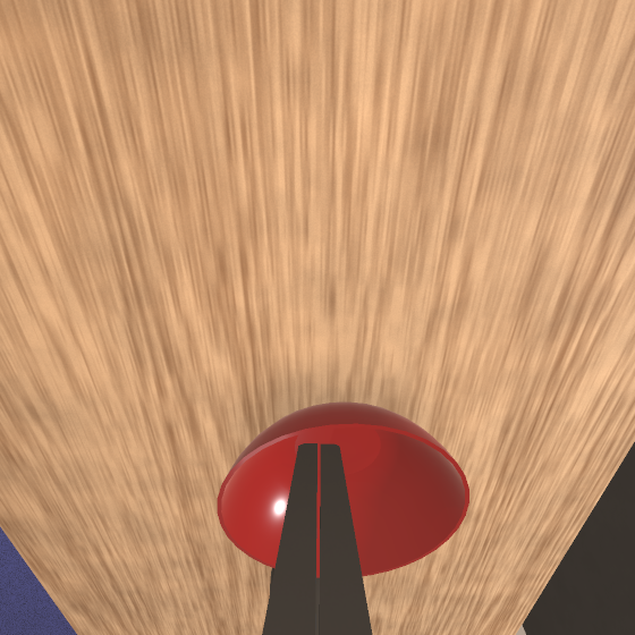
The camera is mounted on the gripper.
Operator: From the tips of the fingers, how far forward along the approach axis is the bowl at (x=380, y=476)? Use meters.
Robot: Approximately 0.110 meters
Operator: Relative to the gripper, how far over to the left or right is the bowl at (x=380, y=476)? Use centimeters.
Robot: 5.3 centimeters to the right
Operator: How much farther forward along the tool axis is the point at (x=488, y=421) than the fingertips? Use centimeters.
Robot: Approximately 12.3 centimeters
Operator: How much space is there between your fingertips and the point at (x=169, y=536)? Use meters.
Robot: Approximately 0.332 meters
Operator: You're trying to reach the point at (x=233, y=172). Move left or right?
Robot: Left
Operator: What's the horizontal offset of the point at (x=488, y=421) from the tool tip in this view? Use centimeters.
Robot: 13.9 centimeters to the right
